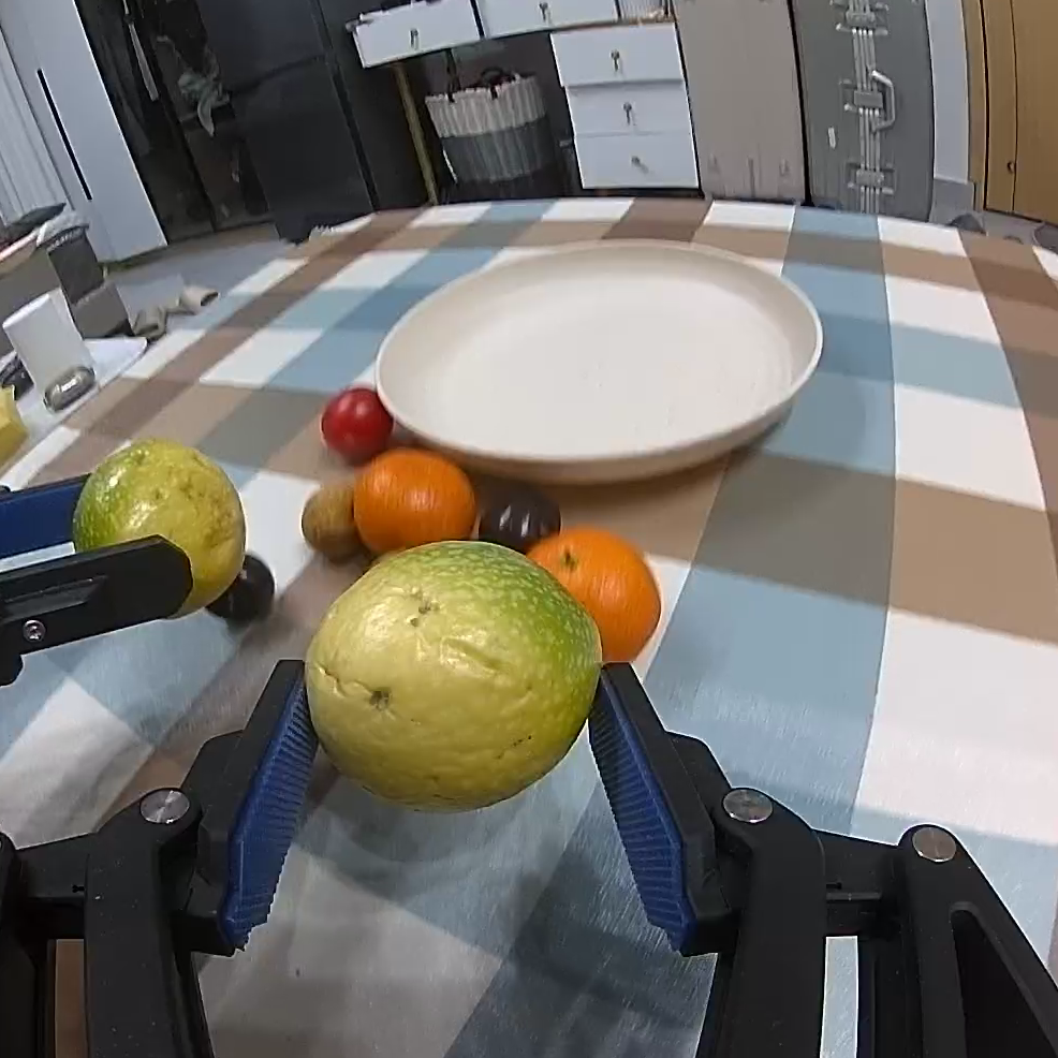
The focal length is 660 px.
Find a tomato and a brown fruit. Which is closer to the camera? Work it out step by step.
Tomato: at (357, 420), depth ≈ 28.9 cm
Brown fruit: at (329, 518), depth ≈ 24.4 cm
Compare the depths: 24.4 < 28.9
Answer: brown fruit
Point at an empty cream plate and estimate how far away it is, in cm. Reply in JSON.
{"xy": [600, 362], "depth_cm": 32.2}
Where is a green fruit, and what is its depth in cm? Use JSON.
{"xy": [159, 516], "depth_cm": 13.6}
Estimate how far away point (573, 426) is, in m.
0.288
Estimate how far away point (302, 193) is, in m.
2.406
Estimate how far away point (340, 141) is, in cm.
214.6
